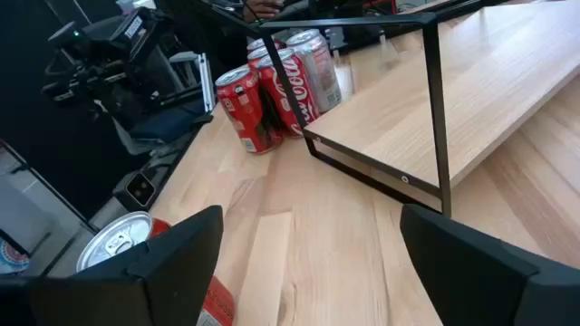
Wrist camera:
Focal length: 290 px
Pixel (169, 185) and pixel (244, 309): which one is nearer to the camera?
A) pixel (244, 309)
B) pixel (169, 185)
A
distance pixel (169, 185) and pixel (371, 244)
A) 58.5 centimeters
B) 35.8 centimeters
B
From the camera, how far is pixel (192, 244)?
A) 8.0 centimeters
B) 11.4 centimeters
A
Would you say pixel (371, 244) sits under 60 centimeters away from the camera?
A) No
B) Yes
B
What depth does the camera see pixel (560, 59) at?
A) 44.9 centimeters
B) 31.6 centimeters
B
pixel (182, 119) further from lens than pixel (147, 216)
A) Yes
B) No
A
